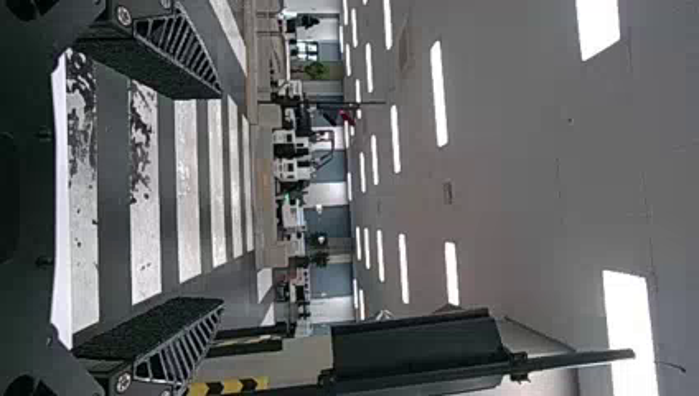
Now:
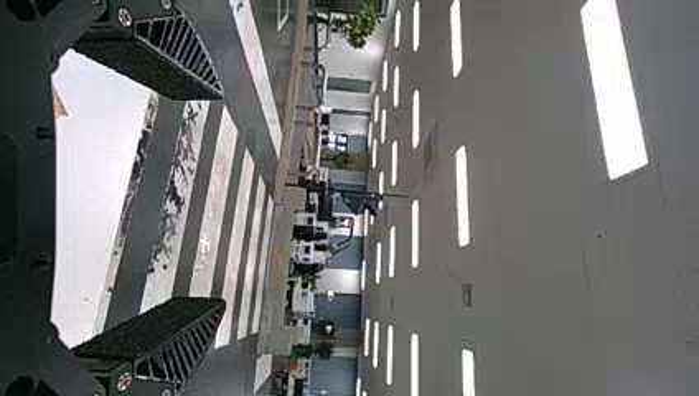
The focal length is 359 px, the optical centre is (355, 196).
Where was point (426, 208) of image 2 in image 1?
[404, 112]
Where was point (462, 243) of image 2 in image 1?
[440, 144]
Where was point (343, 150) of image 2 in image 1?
[315, 60]
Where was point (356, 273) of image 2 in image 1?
[342, 184]
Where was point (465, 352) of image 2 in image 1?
[447, 244]
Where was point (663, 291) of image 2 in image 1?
[623, 166]
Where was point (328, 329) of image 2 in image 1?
[321, 239]
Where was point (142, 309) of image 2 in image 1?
[133, 238]
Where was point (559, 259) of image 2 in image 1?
[532, 148]
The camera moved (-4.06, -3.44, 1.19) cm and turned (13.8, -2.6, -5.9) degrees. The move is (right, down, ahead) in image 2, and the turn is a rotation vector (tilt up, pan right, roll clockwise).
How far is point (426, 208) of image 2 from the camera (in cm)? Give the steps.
Match in image 1: (404, 112)
Lens distortion: small
Without the rotation = (404, 112) rotated by (-13.8, 2.6, 5.9) degrees = (423, 206)
Parallax in x = 423 − 426 = -3 px, too small to triangulate
Estimated depth ≈ 615.8 cm
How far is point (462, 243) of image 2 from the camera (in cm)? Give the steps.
Match in image 1: (440, 144)
Lens distortion: small
Without the rotation = (440, 144) rotated by (-13.8, 2.6, 5.9) degrees = (458, 241)
Parallax in x = 458 − 462 = -4 px, too small to triangulate
Estimated depth ≈ 435.5 cm
